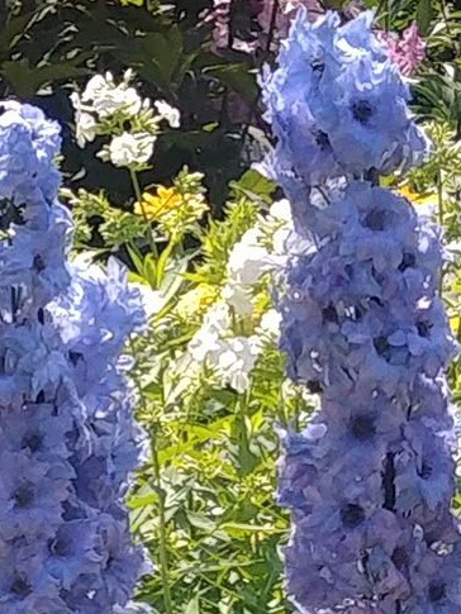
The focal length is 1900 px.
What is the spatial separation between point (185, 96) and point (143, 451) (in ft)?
11.2

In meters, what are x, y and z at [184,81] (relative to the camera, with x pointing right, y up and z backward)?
(-0.12, 0.60, -5.17)

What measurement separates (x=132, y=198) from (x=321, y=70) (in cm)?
359

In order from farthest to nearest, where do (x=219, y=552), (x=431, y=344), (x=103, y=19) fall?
(x=103, y=19)
(x=219, y=552)
(x=431, y=344)

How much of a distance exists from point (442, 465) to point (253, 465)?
4.22 ft

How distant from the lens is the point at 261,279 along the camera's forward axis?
2.81m

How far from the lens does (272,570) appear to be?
8.77 feet

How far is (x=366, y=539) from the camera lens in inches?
60.7

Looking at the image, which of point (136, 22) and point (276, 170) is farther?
point (136, 22)

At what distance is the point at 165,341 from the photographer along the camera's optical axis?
3.02m

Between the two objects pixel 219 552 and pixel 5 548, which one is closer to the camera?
pixel 5 548

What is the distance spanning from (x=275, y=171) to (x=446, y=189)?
157 cm

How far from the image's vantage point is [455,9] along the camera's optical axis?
7.27m

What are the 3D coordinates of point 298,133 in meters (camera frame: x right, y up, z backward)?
(0.05, 0.14, -1.52)

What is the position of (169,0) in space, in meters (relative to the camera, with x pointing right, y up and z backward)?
(-0.17, 0.85, -5.41)

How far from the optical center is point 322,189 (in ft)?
5.07

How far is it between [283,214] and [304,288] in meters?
1.16

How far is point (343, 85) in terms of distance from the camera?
152 centimetres

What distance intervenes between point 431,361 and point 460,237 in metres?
1.80

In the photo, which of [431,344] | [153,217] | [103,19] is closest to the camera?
[431,344]

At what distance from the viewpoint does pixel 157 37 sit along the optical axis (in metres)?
4.95

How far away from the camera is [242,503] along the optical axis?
279 cm

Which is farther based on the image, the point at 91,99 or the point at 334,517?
the point at 91,99
